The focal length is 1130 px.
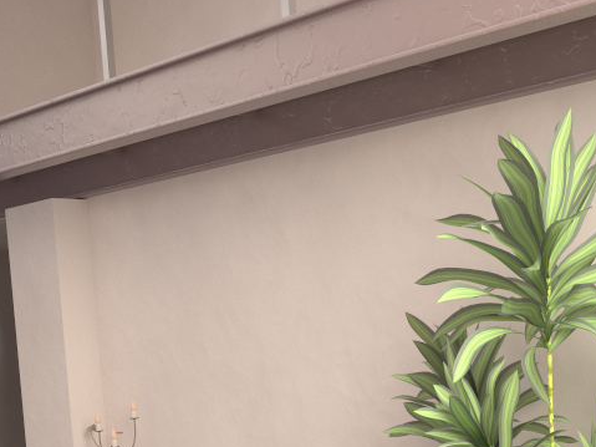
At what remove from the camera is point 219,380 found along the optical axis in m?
4.64

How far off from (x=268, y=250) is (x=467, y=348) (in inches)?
67.2

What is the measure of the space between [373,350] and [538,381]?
4.66ft

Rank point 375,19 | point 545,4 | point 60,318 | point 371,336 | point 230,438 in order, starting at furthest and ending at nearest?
point 60,318 > point 230,438 > point 371,336 > point 375,19 > point 545,4

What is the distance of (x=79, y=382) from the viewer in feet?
16.8

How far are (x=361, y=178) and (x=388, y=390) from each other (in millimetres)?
762

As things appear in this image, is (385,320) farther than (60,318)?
No

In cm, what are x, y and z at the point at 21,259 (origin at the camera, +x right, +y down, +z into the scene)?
(-129, 18, 535)

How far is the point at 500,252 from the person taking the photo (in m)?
2.86

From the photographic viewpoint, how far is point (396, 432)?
334 centimetres

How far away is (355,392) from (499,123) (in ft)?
3.61

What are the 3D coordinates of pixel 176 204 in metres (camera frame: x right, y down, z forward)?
(-0.51, -0.07, 4.85)

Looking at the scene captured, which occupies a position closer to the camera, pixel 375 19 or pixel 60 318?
pixel 375 19

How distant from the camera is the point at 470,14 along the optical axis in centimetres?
294

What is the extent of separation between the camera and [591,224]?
346 centimetres

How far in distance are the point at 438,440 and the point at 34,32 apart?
5.78 m

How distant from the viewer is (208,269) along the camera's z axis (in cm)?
470

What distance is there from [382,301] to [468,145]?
63 centimetres

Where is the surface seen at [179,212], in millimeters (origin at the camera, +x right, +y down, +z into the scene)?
(-496, -38, 4829)

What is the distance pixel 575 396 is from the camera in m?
3.47

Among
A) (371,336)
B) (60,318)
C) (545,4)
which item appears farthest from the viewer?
(60,318)

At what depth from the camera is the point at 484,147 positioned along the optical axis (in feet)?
12.3
